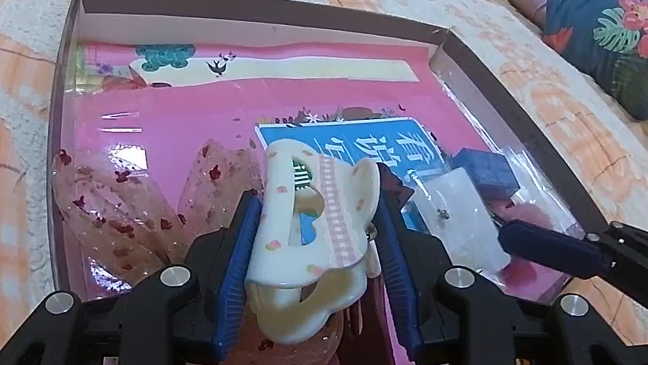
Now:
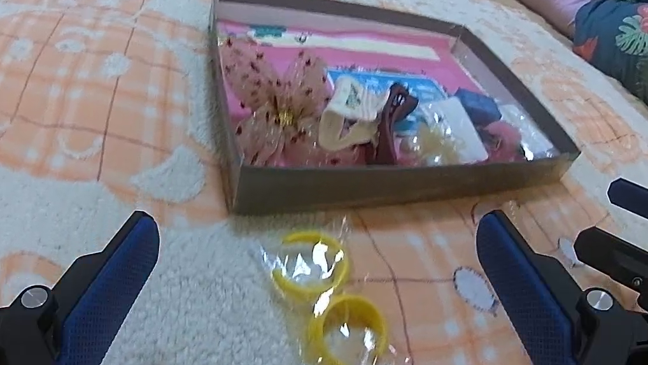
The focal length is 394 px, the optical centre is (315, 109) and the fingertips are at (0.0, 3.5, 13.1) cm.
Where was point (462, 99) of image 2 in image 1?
[471, 169]
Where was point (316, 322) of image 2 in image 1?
out of view
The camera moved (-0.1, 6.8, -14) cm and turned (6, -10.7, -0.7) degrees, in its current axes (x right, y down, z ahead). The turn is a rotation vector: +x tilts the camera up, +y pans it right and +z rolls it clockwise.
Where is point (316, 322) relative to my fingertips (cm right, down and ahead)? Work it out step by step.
Same point in image 1: out of view, so can't triangulate
Depth by eye ≈ 14.8 cm
Right of the camera ≈ 0.0 cm
Down from the camera ≈ 9.0 cm
From the fingertips = (right, down, depth) - fingertips = (0.0, 9.0, 14.8) - (0.0, 3.5, 13.1) = (0.0, 5.5, 1.7) cm
Between the fingers? no
